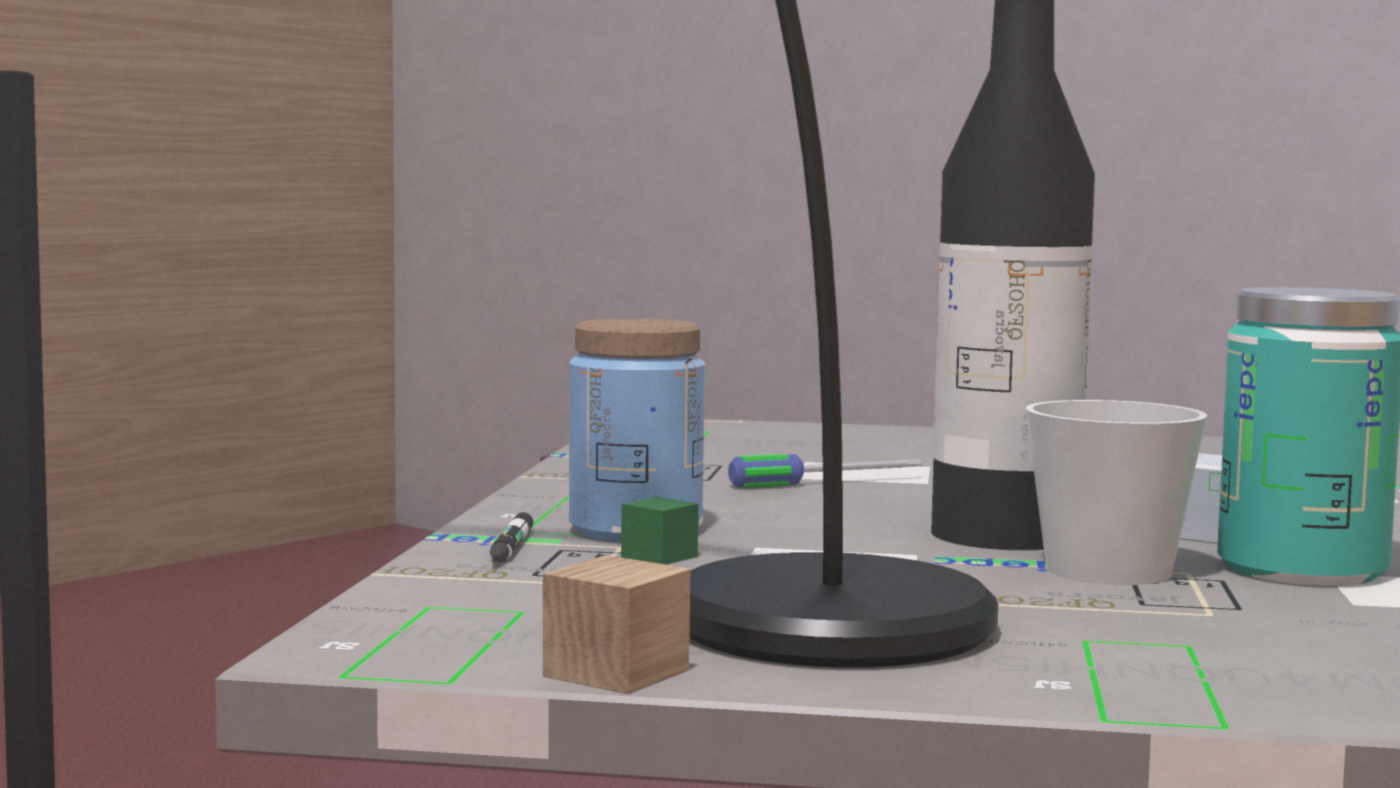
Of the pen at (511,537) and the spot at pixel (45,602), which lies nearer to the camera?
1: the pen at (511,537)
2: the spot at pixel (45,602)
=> 1
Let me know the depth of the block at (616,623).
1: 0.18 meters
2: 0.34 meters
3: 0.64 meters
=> 3
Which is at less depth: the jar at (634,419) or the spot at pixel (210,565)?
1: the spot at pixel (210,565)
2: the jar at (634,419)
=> 2
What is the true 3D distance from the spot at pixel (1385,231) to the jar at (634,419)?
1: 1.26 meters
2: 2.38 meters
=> 2
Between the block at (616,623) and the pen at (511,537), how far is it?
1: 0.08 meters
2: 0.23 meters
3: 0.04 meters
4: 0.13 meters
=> 2
